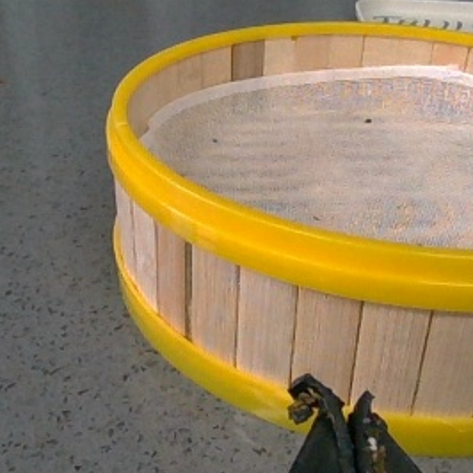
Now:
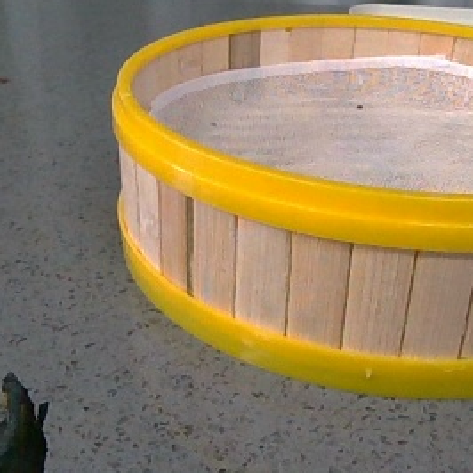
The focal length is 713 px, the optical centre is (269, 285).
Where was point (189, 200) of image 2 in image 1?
[188, 244]
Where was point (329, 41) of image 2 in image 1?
[337, 50]
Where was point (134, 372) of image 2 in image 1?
[129, 424]
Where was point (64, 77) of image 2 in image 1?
[60, 78]
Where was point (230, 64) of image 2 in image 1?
[232, 75]
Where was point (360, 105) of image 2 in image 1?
[368, 119]
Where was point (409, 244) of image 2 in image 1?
[425, 304]
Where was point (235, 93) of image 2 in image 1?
[237, 105]
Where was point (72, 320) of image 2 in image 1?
[64, 363]
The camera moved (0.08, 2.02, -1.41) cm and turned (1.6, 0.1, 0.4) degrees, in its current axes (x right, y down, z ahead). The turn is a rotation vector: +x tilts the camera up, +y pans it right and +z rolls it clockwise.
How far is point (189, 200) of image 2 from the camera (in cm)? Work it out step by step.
Match in image 1: (188, 244)
Lens distortion: small
With the camera's turn undone = (188, 244) rotated by (-1.6, -0.1, -0.4) degrees = (187, 265)
Shift in y = 265 - 200 = 65 px
Pixels from centre = 265 - 285 = -20 px
Depth = (focal length · move down - pixels from centre · move ahead) / shift = (713 · 2.02 - (-20) · (-1.41)) / 65 = (1440.26 - 28.2) / 65 = 1412.06 / 65 = 21.7 cm
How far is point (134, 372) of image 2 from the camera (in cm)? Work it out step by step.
Match in image 1: (129, 424)
Lens distortion: small
With the camera's turn undone = (129, 424) rotated by (-1.6, -0.1, -0.4) degrees = (128, 446)
Shift in y = 446 - 372 = 74 px
Pixels from centre = 446 - 285 = 161 px
Depth = (focal length · move down - pixels from centre · move ahead) / shift = (713 · 2.02 - 161 · (-1.41)) / 74 = (1440.26 - (-227.01)) / 74 = 1667.27 / 74 = 22.5 cm
